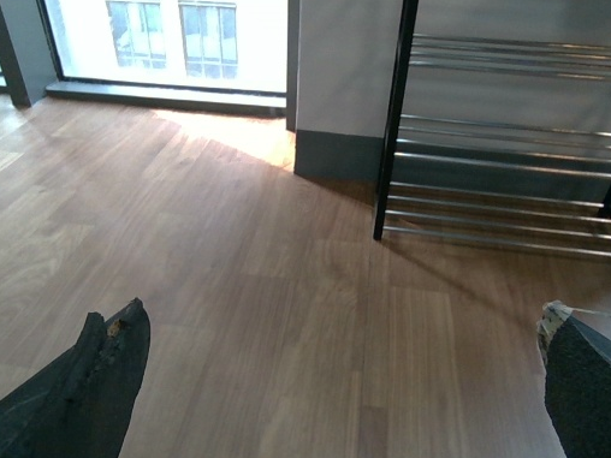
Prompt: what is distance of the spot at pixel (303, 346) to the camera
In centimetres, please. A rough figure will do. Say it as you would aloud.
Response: seventy-five centimetres

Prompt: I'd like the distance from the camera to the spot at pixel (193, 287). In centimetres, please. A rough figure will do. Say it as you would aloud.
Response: eighty-five centimetres

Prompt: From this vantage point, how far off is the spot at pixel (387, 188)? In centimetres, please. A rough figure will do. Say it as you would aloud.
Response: ninety-seven centimetres

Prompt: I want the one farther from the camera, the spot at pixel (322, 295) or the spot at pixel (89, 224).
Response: the spot at pixel (89, 224)

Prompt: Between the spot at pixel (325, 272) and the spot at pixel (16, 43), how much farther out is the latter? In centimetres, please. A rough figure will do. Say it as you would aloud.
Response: sixty centimetres

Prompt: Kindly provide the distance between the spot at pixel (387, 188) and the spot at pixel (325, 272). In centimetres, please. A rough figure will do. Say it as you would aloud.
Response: twenty-two centimetres

